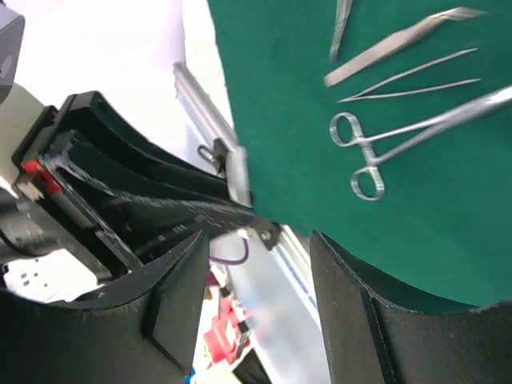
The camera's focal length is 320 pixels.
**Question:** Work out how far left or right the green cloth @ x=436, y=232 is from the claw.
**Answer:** Right: 121 mm

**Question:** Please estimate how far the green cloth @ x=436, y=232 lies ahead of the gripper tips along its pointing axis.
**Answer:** 37 mm

